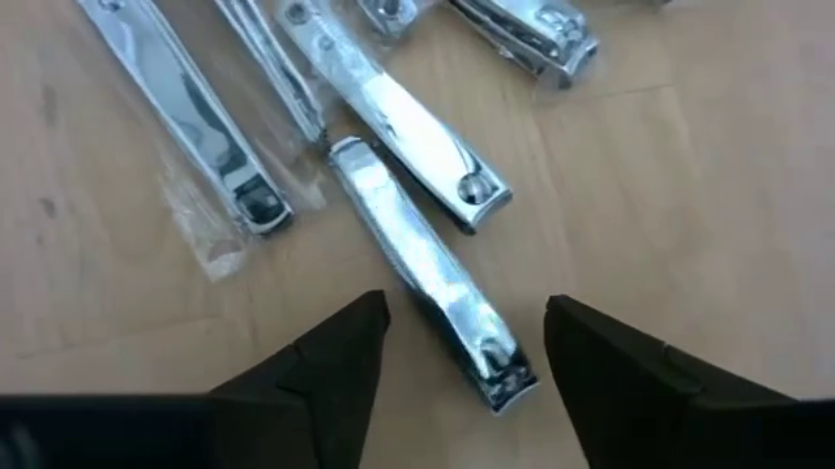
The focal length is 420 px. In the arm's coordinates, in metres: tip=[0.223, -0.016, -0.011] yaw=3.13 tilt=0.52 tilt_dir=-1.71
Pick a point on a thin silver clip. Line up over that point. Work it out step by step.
Thin silver clip: pixel (488, 352)
Going straight down, the gripper lands at: (460, 308)
Error right in the picture ≈ 0.005 m
Error up in the picture ≈ -0.010 m
Picture right, in the arm's axes = (cos(yaw), sin(yaw)) = (cos(3.13), sin(3.13)) = (-1.000, 0.012)
Picture up, in the arm's axes = (-sin(yaw), cos(yaw)) = (-0.012, -1.000)
Move = error right × picture right + error up × picture up = 0.005 × (-1.000, 0.012) + (-0.010) × (-0.012, -1.000) = (-0.005, 0.010) m
Target = tip + move = (0.223, -0.016) + (-0.005, 0.010) = (0.218, -0.006) m
Length of the move = √((-0.005)² + 0.010²) = 0.011 m
Lined up before moving (within 0.02 m)? 0.011 < 0.02, so yes
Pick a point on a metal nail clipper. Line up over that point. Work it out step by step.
Metal nail clipper: pixel (439, 158)
Going straight down, the gripper lands at: (460, 308)
Error right in the picture ≈ -0.006 m
Error up in the picture ≈ 0.034 m
Picture right, in the arm's axes = (cos(yaw), sin(yaw)) = (cos(3.13), sin(3.13)) = (-1.000, 0.012)
Picture up, in the arm's axes = (-sin(yaw), cos(yaw)) = (-0.012, -1.000)
Move = error right × picture right + error up × picture up = -0.006 × (-1.000, 0.012) + 0.034 × (-0.012, -1.000) = (0.006, -0.034) m
Target = tip + move = (0.223, -0.016) + (0.006, -0.034) = (0.229, -0.050) m
Length of the move = √(0.006² + (-0.034)²) = 0.035 m
Lined up before moving (within 0.02 m)? 0.035 ≥ 0.02, so no
